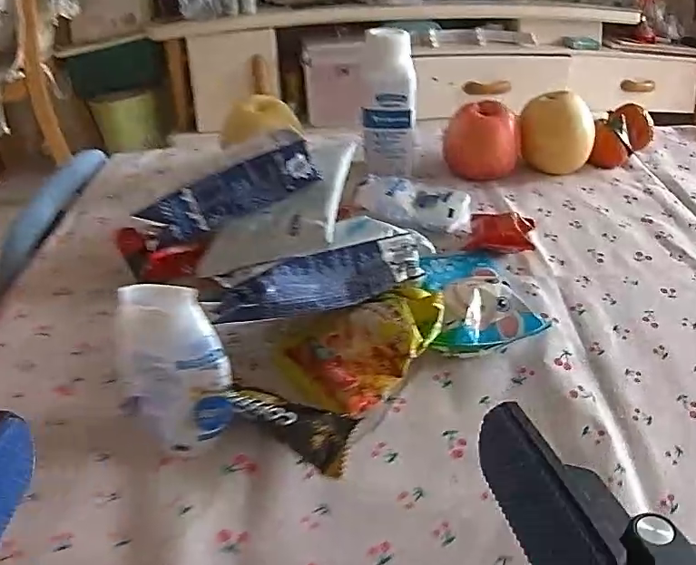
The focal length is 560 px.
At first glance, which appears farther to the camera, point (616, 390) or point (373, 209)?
point (373, 209)

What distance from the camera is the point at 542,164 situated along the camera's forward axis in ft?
1.69

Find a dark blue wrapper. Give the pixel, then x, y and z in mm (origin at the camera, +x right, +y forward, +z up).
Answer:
[309,283], at (-21, 307, 0)

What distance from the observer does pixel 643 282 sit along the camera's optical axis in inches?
14.93

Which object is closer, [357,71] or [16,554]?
[16,554]

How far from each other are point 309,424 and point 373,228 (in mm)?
157

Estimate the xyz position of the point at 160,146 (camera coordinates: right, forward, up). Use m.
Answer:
(-0.564, 1.586, 0.415)

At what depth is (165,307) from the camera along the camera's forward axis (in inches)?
9.26

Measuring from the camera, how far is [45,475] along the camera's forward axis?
255 millimetres

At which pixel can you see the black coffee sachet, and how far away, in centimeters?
(291, 423), 26.5 centimeters

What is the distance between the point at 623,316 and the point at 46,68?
4.980 feet

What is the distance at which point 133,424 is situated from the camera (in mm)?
287

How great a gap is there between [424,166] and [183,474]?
1.253 feet

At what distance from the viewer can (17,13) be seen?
3.604ft

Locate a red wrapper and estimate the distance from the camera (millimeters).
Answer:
[504,233], 377 millimeters

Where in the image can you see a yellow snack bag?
[355, 342]

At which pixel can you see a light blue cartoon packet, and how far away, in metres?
(482, 315), 0.320 metres

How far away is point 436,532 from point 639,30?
1.76 metres

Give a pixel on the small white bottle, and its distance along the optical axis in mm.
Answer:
(173,365), 242 mm

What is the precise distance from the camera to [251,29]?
134.8 centimetres

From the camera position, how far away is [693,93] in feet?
5.14

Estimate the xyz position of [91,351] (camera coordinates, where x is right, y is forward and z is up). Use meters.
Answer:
(-0.166, 0.334, -0.047)

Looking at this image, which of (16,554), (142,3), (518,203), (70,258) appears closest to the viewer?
(16,554)
